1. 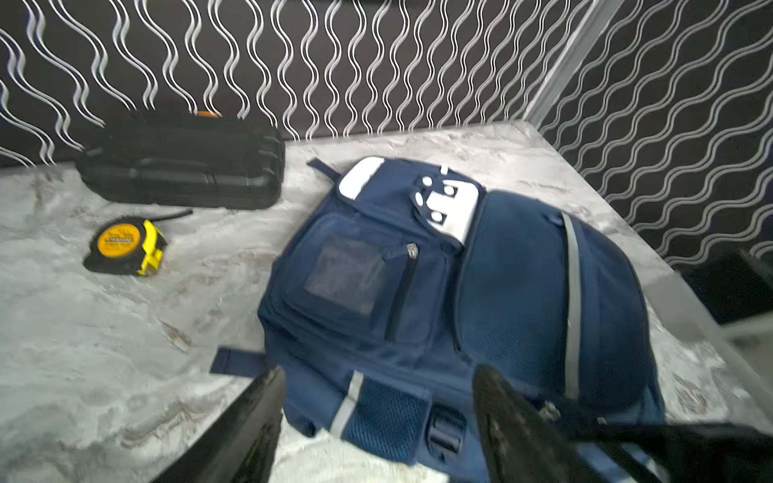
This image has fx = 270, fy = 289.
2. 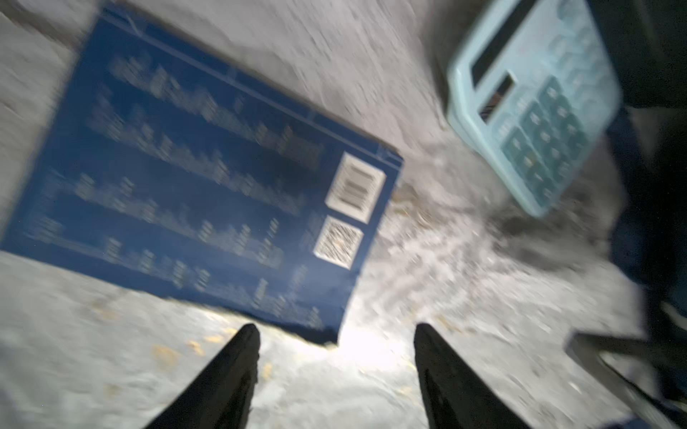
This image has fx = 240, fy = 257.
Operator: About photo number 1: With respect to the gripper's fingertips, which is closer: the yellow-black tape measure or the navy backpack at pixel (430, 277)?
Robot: navy backpack
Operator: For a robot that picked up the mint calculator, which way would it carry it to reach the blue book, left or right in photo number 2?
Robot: left
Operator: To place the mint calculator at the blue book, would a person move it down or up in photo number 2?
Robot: down
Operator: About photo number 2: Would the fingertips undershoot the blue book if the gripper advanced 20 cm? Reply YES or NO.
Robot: NO
